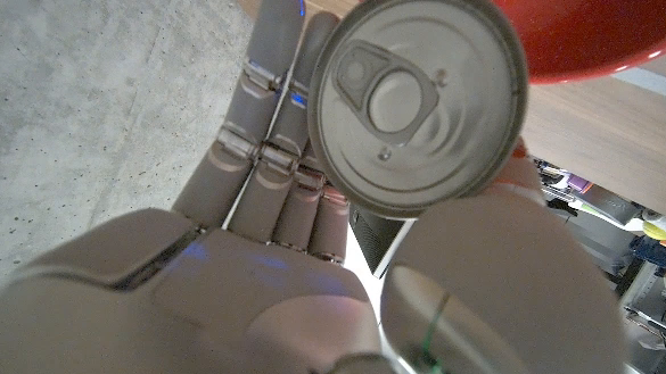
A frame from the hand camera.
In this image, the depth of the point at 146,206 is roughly 471 mm.
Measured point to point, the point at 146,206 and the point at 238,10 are 380 mm apart.
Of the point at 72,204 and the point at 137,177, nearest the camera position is the point at 72,204.
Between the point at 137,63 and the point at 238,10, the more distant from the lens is the point at 238,10.
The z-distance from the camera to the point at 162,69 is 387 mm.
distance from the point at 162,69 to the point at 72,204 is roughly 218 mm
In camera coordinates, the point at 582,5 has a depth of 140 mm.
